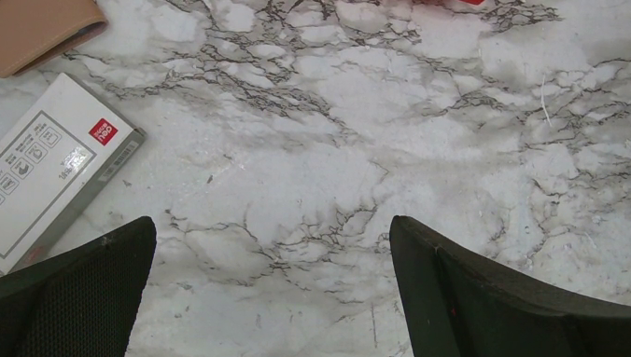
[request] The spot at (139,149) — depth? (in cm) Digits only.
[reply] 26.9
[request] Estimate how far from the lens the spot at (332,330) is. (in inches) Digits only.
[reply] 11.4
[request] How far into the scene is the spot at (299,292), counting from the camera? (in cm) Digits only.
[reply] 28.5
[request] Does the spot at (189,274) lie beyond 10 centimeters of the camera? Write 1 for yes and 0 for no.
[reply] 1
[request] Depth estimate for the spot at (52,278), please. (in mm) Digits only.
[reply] 83
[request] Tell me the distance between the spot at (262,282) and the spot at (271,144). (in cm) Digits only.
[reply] 9.7
